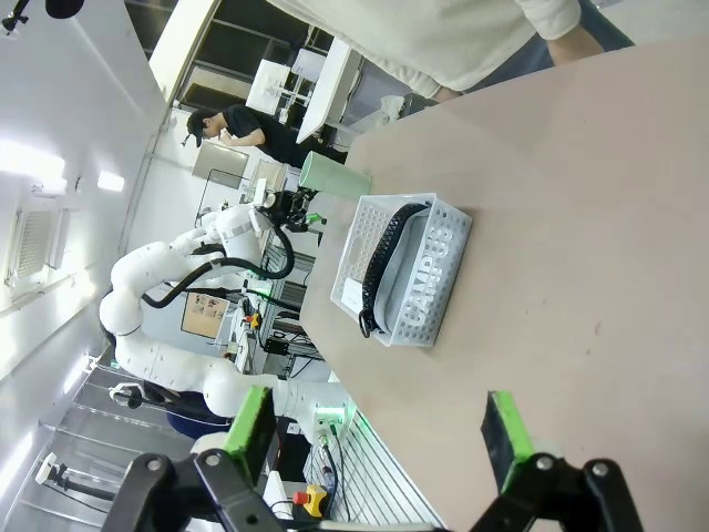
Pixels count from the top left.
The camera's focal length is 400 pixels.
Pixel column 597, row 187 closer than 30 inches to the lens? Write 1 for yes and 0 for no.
1
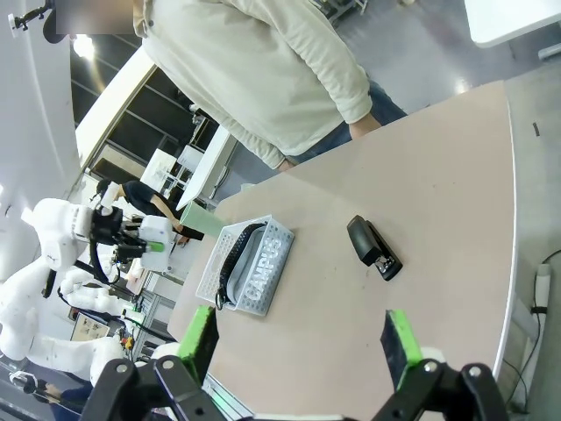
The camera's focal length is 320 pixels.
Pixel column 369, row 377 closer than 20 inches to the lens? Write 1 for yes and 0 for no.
1
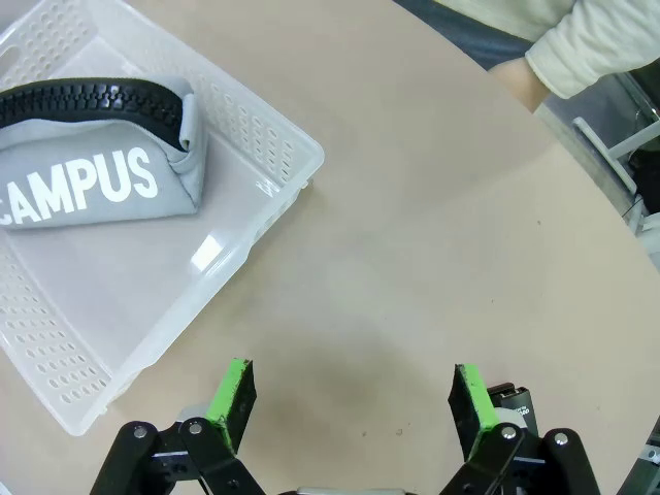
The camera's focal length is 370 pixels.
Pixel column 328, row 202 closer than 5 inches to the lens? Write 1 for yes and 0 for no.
0
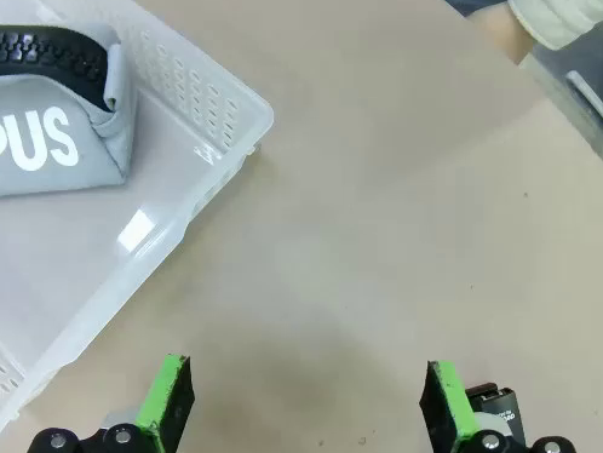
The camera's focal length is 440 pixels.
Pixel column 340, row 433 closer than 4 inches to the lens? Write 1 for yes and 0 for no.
0
